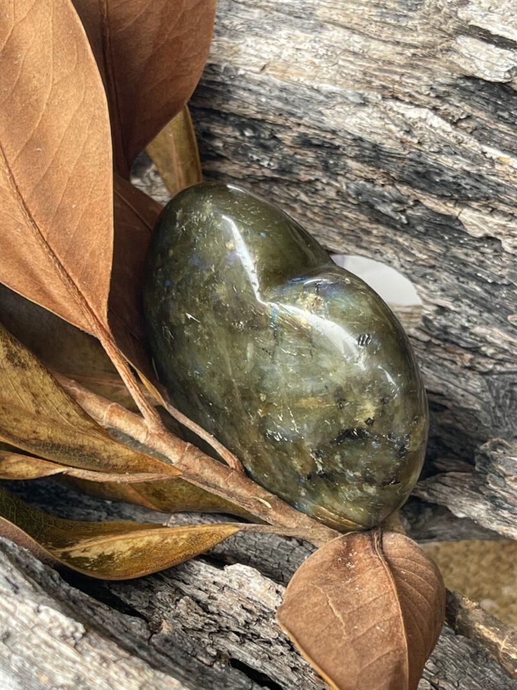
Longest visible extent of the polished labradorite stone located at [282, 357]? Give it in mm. 69
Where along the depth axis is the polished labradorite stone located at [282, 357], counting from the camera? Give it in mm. 213
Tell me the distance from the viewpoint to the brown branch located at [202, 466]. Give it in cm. 23
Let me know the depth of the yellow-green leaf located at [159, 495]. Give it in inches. 10
